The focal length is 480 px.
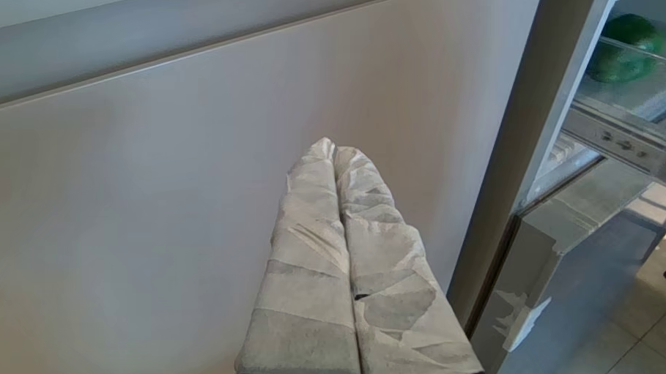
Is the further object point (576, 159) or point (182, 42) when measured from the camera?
point (576, 159)

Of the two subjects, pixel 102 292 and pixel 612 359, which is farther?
pixel 612 359

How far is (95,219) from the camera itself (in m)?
0.24

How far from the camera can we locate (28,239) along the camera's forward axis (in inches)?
8.73

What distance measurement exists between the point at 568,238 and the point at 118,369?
47.2 cm

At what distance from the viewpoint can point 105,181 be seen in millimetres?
234

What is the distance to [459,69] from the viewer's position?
381mm

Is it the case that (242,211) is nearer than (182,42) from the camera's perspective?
No

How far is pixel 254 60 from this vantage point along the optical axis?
254mm

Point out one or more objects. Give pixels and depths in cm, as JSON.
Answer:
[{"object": "beige cabinet door", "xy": [79, 248], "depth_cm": 24.4}]

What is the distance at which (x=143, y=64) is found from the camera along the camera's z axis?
217 millimetres

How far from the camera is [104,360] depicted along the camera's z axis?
0.30 m

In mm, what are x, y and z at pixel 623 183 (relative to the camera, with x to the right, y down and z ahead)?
(358, -5, 621)

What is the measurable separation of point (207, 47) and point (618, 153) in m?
0.45

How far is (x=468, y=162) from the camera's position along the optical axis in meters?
0.48

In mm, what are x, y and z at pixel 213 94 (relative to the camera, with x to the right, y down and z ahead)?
(-64, -49, 249)

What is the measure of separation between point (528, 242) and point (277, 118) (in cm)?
40.2

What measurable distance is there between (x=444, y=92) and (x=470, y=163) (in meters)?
0.12
